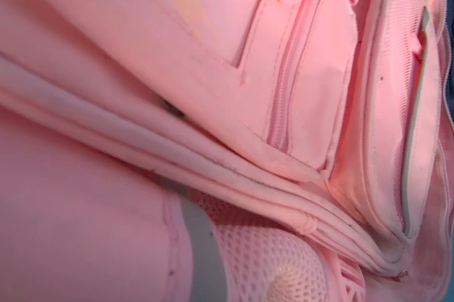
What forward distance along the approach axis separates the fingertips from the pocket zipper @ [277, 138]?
3.1 cm in the pointing direction.
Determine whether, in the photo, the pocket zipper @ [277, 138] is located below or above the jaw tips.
The pocket zipper @ [277, 138] appears above the jaw tips in the photo.
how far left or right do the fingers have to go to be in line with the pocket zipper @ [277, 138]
Something like 1.9 cm to the right.
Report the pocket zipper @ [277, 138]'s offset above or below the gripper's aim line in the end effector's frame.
Estimate: 3.4 cm up.
